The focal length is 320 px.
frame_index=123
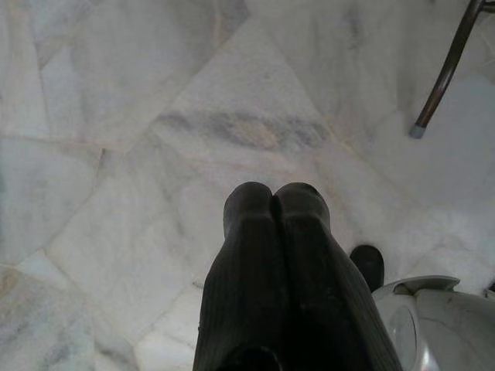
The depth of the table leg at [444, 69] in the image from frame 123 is 53.2 centimetres.
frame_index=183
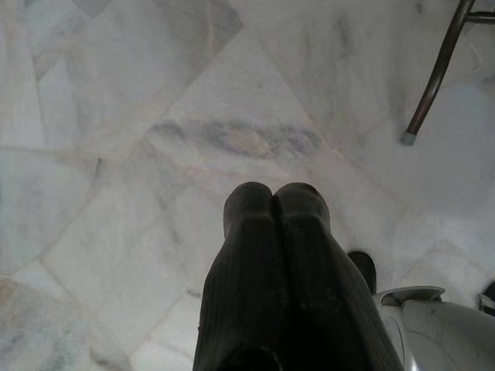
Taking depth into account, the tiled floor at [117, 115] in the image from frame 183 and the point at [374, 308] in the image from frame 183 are 77.3 centimetres apart.
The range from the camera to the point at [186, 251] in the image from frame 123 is 66.6 centimetres.
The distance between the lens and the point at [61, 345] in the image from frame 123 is 68.8 centimetres.
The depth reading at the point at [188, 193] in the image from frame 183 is 68.2 centimetres.
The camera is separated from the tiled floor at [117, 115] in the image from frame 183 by 73.5 centimetres.
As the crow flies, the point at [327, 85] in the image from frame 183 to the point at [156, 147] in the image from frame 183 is 39.2 centimetres.
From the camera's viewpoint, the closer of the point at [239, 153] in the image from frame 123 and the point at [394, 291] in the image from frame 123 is the point at [394, 291] in the image from frame 123.
